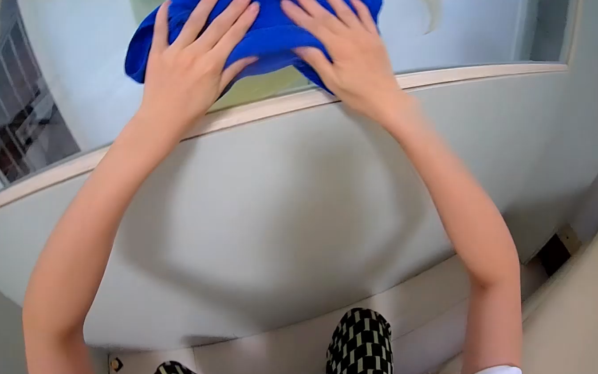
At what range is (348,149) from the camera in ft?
1.23

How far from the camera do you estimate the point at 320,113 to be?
328 mm

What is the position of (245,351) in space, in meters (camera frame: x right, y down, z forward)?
(-0.173, 0.565, 0.800)

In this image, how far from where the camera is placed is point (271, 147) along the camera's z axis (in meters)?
0.34

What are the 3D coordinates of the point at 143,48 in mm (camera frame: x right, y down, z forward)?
(-147, -130, 205)

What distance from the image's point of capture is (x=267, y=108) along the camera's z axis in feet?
1.02

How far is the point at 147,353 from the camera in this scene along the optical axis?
74.4cm

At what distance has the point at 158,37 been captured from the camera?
20.5cm

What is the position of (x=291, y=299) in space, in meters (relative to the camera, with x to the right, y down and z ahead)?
(-0.017, 0.320, 0.734)

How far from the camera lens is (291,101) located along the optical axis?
313mm

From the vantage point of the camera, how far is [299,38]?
0.24m

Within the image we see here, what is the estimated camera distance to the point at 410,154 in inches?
10.47
